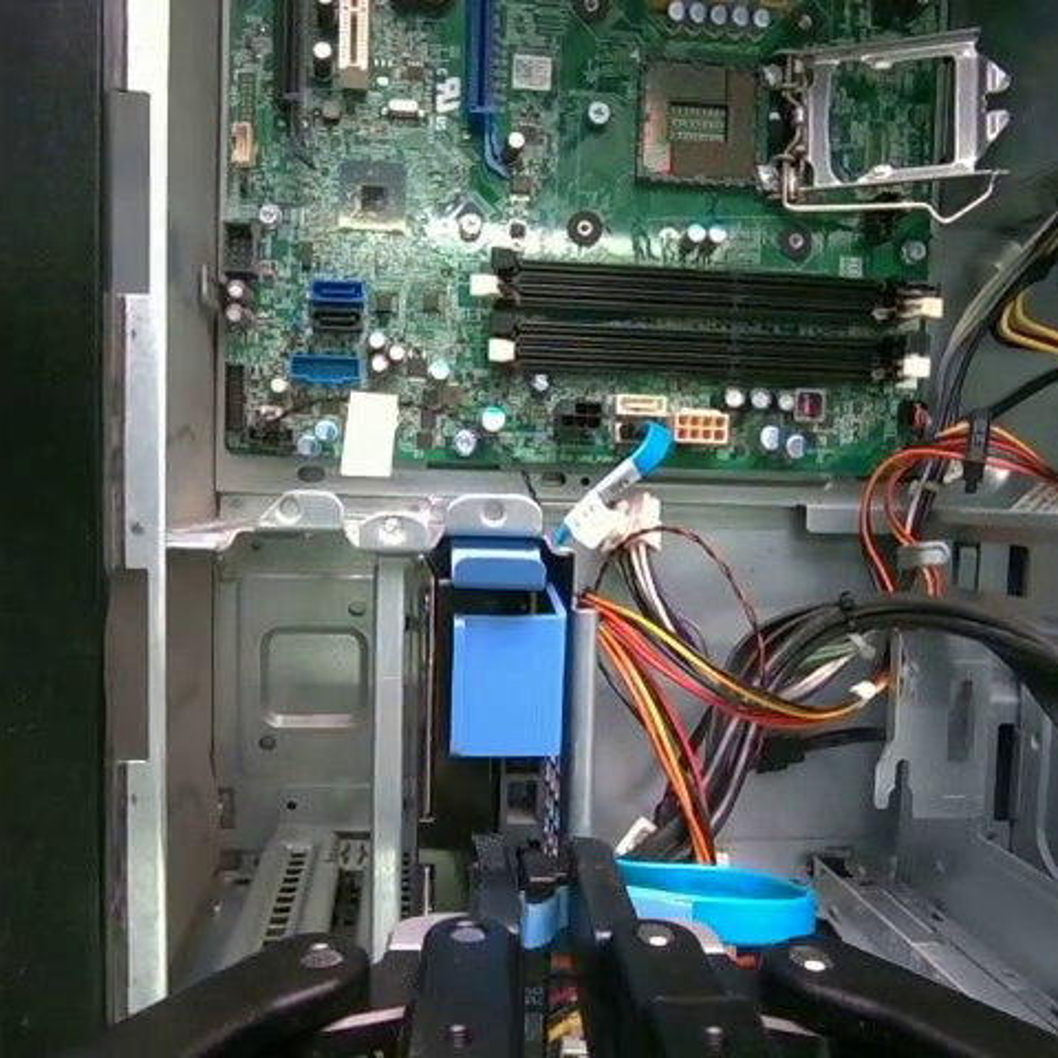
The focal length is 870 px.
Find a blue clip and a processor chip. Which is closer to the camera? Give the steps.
Blue clip: pixel (757, 909), depth ≈ 15.4 cm
Processor chip: pixel (697, 109), depth ≈ 29.4 cm
Compare the depths: 15.4 < 29.4
Closer to the camera: blue clip
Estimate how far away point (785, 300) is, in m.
0.296
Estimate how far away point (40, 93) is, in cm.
13.0
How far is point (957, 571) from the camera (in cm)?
31.8
